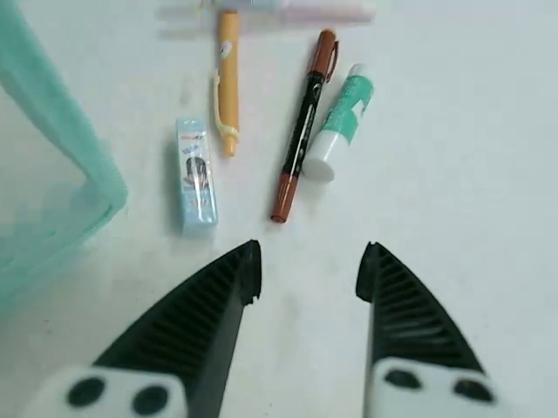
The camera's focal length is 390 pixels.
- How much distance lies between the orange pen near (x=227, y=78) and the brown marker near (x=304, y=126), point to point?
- The distance is about 6.0cm.
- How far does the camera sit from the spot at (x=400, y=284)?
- Somewhere near 11.2cm.
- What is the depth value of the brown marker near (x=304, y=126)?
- Roughly 25.3cm.
